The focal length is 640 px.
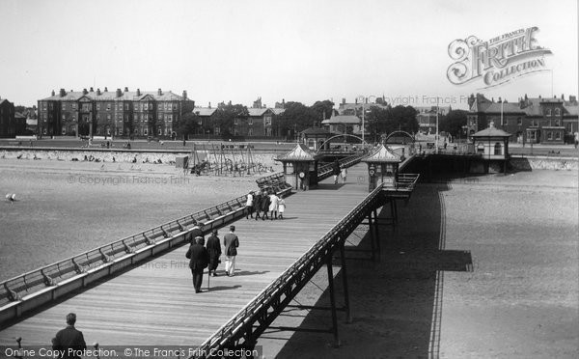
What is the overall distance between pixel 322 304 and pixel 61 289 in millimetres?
10276

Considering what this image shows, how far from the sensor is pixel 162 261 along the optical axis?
1720cm

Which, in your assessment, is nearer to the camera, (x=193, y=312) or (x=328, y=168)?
(x=193, y=312)

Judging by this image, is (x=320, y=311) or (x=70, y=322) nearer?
(x=70, y=322)

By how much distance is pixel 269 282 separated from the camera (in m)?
15.4

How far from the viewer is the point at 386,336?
18797 mm

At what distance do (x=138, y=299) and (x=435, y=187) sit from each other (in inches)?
2270

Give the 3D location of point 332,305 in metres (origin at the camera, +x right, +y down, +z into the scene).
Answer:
(1.17, 3.42, 17.48)

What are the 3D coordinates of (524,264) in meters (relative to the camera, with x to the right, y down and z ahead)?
(10.42, 3.79, 28.55)

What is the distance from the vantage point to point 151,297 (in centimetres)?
1388

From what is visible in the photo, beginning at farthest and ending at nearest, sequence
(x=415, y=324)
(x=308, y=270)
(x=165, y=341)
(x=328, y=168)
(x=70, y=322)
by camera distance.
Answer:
(x=328, y=168) → (x=415, y=324) → (x=308, y=270) → (x=165, y=341) → (x=70, y=322)

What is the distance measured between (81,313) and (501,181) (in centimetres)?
6781

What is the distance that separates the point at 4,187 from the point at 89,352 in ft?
172

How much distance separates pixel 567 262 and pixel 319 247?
678 inches

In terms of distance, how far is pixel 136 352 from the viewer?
10812 mm

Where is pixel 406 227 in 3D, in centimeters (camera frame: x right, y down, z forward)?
(736, 300, 4041)

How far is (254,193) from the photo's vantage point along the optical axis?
25328 millimetres

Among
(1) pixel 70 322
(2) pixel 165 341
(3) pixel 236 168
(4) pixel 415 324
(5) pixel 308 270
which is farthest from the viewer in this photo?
(3) pixel 236 168

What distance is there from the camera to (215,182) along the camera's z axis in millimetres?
67250

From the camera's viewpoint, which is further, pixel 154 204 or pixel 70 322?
pixel 154 204

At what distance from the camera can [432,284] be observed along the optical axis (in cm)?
2511

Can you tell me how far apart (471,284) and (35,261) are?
17765 millimetres

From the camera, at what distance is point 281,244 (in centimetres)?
1981
